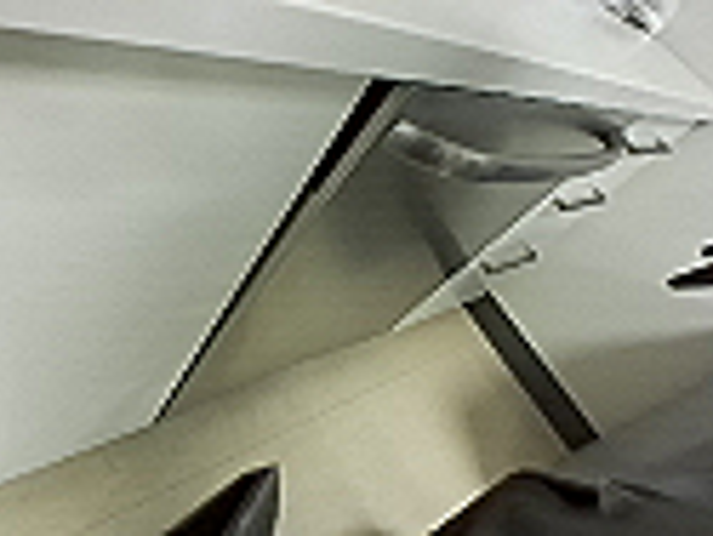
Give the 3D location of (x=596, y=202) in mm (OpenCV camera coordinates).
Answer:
(566, -155, 1235)

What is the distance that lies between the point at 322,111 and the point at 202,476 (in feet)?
2.644

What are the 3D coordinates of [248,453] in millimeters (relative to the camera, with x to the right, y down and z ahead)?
(-220, 377, 1048)

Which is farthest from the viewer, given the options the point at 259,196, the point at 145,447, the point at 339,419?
the point at 339,419

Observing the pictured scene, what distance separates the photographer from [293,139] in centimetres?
43.1

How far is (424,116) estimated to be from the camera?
46.3 centimetres

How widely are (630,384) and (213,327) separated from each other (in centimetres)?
120.0

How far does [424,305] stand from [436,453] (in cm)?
37.2

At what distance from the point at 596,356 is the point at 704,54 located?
0.800 meters

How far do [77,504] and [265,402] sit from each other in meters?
0.401

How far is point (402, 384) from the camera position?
4.521ft

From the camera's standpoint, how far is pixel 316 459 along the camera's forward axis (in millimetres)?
1119

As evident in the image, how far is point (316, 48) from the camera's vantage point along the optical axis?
331 millimetres

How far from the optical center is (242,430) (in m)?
1.070

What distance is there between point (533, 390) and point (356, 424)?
0.670 m

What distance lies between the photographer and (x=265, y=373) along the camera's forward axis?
103.0cm

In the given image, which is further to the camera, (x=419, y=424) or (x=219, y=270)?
(x=419, y=424)

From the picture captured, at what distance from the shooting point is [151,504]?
904 mm

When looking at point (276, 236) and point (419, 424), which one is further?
point (419, 424)

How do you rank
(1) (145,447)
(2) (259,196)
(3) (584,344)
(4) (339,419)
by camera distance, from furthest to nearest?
(3) (584,344) → (4) (339,419) → (1) (145,447) → (2) (259,196)

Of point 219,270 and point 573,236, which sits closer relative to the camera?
point 219,270

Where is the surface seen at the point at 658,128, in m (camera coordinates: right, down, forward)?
(0.620, -0.287, 1.073)

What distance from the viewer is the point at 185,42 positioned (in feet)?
0.917
